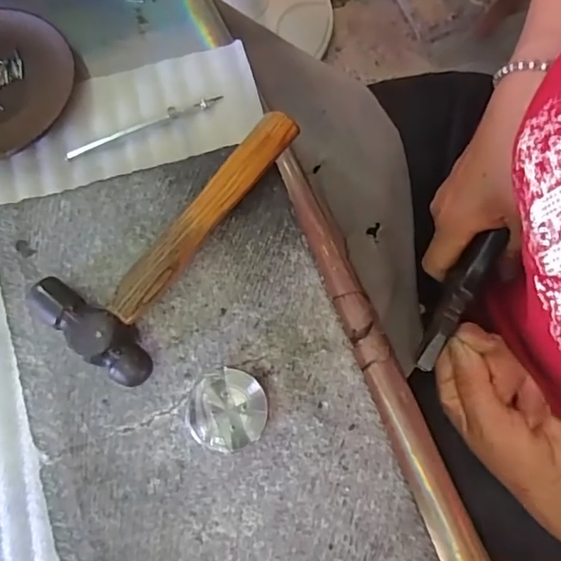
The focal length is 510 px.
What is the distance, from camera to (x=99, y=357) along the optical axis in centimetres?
22.2

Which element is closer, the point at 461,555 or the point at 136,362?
the point at 136,362

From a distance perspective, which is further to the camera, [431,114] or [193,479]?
[431,114]

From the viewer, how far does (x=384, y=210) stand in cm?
37.7

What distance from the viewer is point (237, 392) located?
22.1 centimetres

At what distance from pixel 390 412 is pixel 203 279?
0.136 meters

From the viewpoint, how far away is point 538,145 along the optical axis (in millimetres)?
231

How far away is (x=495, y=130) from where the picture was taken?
1.094 ft

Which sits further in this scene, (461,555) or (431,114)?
(431,114)

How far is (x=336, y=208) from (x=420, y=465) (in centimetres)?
18.0

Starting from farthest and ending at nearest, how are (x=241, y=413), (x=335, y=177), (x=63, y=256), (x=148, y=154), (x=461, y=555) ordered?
(x=335, y=177), (x=148, y=154), (x=461, y=555), (x=63, y=256), (x=241, y=413)

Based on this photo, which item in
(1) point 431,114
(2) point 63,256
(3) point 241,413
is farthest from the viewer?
(1) point 431,114

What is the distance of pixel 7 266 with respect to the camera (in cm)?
24.7

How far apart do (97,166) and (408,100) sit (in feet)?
0.956

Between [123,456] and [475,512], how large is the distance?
0.956 ft

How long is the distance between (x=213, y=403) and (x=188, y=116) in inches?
7.88

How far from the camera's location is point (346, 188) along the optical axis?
38.8 centimetres

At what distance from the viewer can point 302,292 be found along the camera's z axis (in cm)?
25.5

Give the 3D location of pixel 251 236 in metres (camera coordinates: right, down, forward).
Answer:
(-0.015, -0.023, 0.260)

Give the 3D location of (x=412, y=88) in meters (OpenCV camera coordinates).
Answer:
(0.125, -0.183, 0.476)

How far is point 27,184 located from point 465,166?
294 mm

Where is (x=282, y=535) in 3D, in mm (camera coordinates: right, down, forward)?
(0, 109, 229)

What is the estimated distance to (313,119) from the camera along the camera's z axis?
16.58 inches
